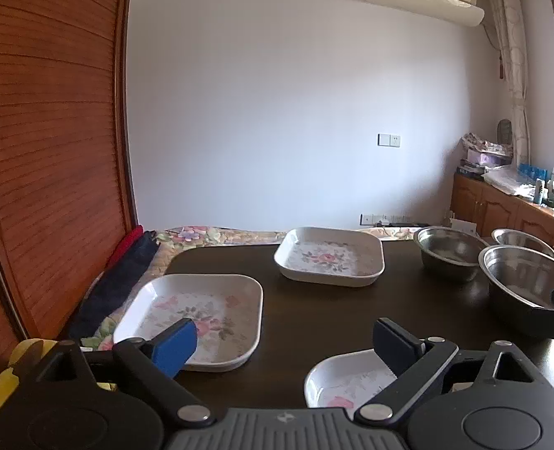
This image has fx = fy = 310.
At what distance from the camera does the wooden slatted door at (x=48, y=150) appear? I'd estimate 60 cm.
So how far away from us is the flowered cover at (x=210, y=235) in this picture? The camera is 132 cm from the flowered cover at (x=210, y=235).
How far away from the viewer does the dark table at (x=317, y=316) sit? Maybe 31 cm.
Report the depth value at the cluttered wooden cabinet at (x=508, y=208). 139 cm from the camera.
Camera distance of pixel (x=256, y=320)? It's about 30 cm away.
In this image, is pixel (x=210, y=144) over 400 cm away from the camera? (yes/no) no
please estimate depth for pixel (x=211, y=183) 203 cm or so.
